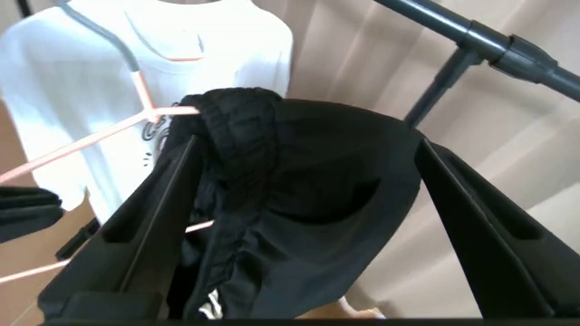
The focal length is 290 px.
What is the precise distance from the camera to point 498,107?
513mm

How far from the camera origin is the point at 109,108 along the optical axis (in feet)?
1.555

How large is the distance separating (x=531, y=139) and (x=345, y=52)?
376 mm

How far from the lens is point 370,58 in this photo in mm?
564

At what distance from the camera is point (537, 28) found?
0.432 meters

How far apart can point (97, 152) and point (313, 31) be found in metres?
0.465

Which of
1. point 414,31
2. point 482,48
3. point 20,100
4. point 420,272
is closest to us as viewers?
point 482,48

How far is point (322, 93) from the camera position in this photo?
2.259 feet

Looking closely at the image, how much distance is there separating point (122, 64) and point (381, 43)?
432 millimetres

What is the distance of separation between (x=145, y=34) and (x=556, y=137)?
0.690m

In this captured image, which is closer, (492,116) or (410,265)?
(492,116)

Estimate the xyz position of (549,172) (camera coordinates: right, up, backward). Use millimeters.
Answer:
(495, -21, -546)

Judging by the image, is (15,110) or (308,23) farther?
(308,23)

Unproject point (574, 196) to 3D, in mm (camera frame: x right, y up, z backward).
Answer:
(550, -67, -554)

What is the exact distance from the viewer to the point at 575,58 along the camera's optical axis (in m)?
0.423

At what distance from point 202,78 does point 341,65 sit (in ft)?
0.940

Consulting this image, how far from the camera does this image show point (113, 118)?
1.617ft

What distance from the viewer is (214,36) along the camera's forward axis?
467mm

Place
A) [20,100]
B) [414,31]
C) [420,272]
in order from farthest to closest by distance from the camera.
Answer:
[420,272] > [414,31] > [20,100]

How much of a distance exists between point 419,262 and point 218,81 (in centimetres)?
79.2

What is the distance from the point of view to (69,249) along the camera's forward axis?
109.1cm

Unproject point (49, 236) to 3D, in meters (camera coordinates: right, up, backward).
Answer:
(-0.913, -0.289, -1.107)

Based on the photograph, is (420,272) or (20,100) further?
(420,272)
